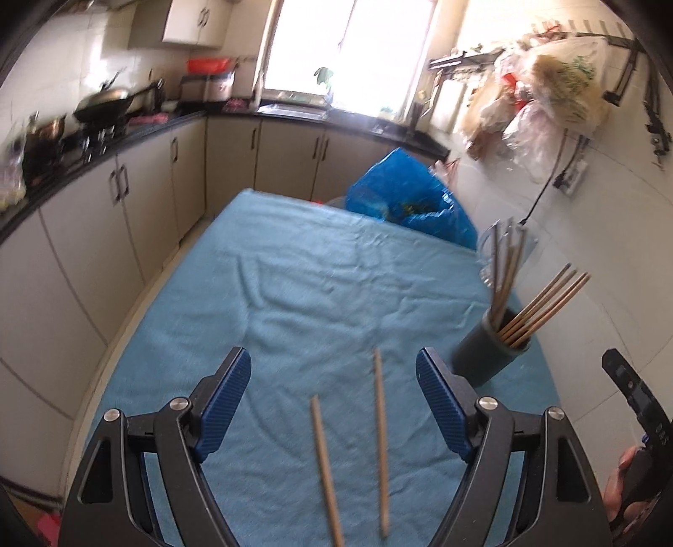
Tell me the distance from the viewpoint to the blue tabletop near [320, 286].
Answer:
0.394 m
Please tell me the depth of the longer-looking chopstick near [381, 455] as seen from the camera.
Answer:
0.226 m
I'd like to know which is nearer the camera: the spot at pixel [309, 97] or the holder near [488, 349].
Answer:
the holder near [488, 349]
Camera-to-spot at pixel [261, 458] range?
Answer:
0.201 m
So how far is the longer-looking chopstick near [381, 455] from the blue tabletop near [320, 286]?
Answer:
0.253 m
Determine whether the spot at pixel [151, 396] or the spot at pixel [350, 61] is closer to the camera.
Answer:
the spot at pixel [151, 396]
